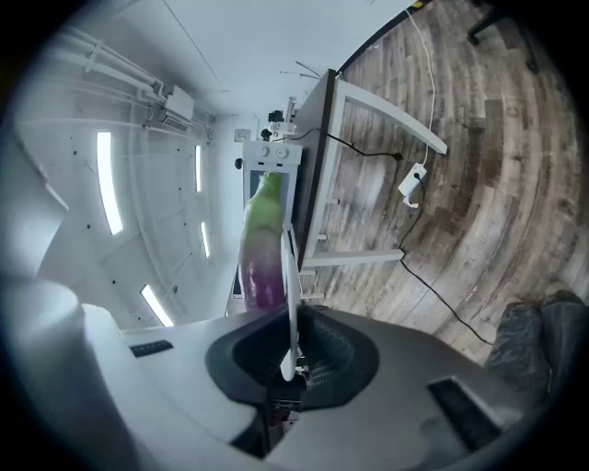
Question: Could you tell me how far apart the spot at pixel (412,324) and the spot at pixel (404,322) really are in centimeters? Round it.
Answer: The direct distance between the spot at pixel (412,324) and the spot at pixel (404,322) works out to 7 centimetres.

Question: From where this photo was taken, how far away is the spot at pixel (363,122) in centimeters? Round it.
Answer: The spot at pixel (363,122) lies at roughly 113 centimetres from the camera.

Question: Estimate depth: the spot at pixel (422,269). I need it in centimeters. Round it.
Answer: The estimated depth of the spot at pixel (422,269) from the camera is 65 centimetres.

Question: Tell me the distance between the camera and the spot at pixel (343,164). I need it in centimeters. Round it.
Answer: Measured from the camera, the spot at pixel (343,164) is 158 centimetres away.

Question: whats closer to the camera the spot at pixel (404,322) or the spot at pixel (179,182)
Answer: From the camera's viewpoint, the closer of the spot at pixel (404,322) and the spot at pixel (179,182) is the spot at pixel (404,322).

